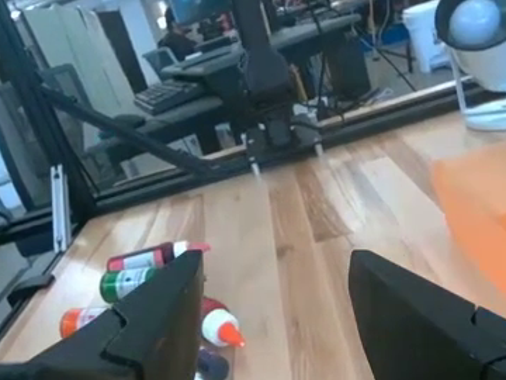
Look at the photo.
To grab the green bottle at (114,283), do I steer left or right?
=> Left
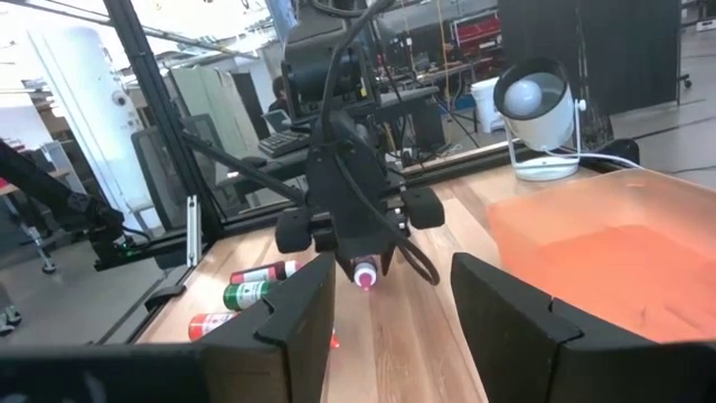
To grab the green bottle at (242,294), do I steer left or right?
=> Left
